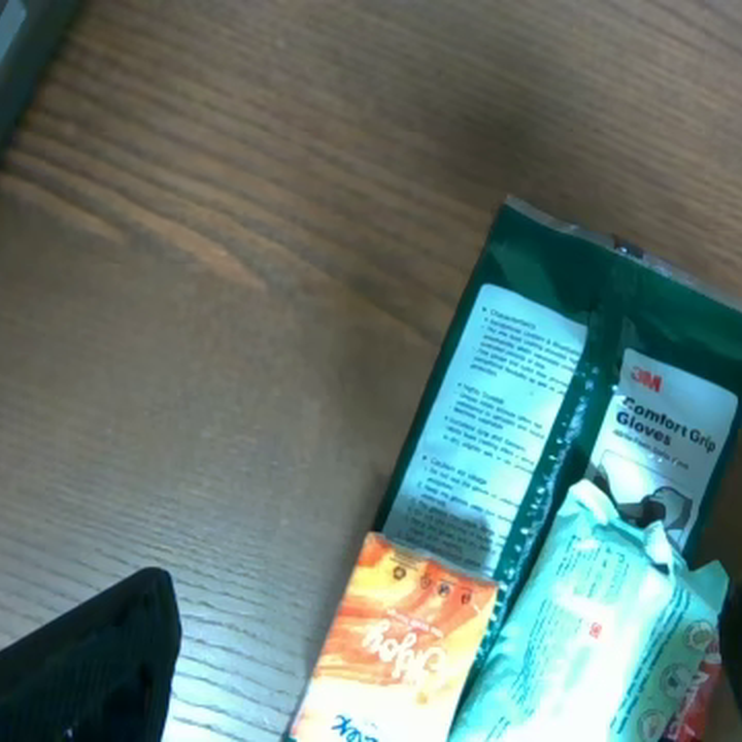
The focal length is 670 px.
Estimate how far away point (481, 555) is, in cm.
26.9
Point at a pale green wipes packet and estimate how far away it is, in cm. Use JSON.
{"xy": [586, 679], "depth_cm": 24.5}
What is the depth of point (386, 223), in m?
0.294
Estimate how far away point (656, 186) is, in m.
0.320
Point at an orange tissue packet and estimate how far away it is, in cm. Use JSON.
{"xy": [407, 631], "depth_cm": 23.3}
